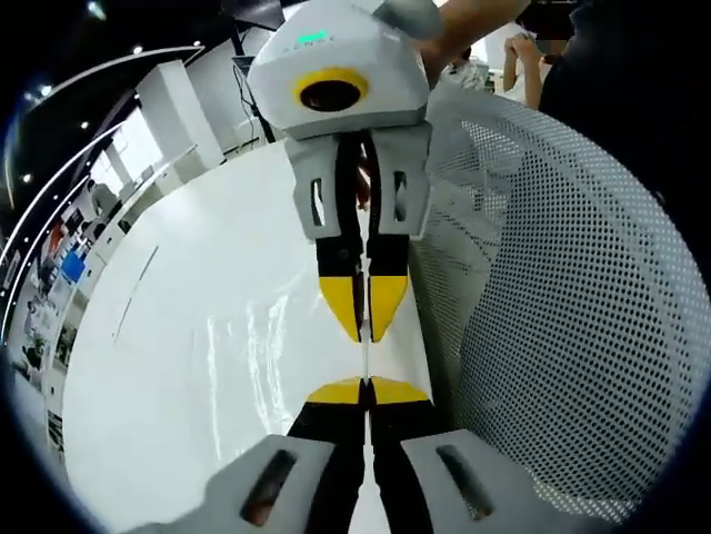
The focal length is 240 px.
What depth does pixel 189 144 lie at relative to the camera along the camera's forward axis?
269.2 cm

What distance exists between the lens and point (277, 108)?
0.244 ft

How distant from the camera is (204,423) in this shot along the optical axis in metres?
0.163

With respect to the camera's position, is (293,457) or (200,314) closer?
(293,457)

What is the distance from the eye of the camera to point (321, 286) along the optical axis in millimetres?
142

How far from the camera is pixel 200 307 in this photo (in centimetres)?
26.9

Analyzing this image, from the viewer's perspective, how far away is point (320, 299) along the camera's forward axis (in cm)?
23.9

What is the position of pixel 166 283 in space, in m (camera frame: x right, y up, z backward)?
(-0.372, -0.027, -0.331)

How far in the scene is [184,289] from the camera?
11.93 inches

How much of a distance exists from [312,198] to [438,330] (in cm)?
15.2

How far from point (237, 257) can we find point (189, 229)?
0.856ft

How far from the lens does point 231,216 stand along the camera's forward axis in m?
0.412

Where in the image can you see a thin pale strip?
(364, 358)

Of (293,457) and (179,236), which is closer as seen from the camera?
(293,457)

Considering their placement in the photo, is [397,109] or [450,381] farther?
[450,381]

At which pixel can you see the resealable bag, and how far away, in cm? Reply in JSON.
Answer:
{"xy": [239, 345], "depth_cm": 22.0}

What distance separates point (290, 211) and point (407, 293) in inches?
9.51

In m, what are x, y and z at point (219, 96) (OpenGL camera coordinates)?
(-2.768, 3.341, -2.992)

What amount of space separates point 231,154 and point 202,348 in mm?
5061
